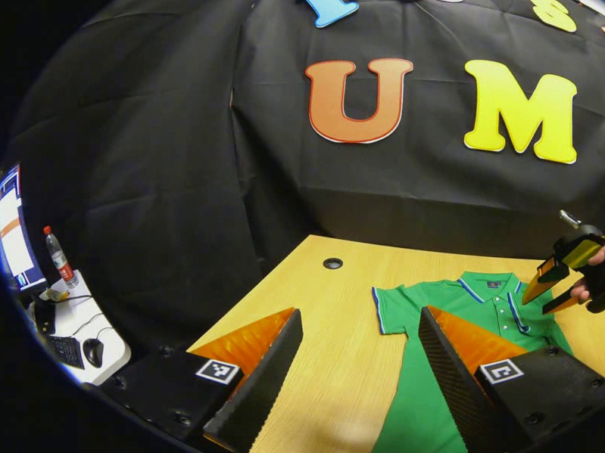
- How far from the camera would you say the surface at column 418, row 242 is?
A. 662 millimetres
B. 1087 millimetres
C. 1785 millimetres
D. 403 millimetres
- A
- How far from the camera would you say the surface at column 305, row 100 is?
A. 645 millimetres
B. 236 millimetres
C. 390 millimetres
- A
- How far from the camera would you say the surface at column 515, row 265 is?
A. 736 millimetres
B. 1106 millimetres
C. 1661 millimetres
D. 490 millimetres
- D
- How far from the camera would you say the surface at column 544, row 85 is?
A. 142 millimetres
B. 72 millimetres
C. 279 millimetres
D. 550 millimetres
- C
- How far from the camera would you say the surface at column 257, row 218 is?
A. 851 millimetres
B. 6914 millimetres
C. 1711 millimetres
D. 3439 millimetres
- A
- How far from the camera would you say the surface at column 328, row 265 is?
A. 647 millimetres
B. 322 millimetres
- A
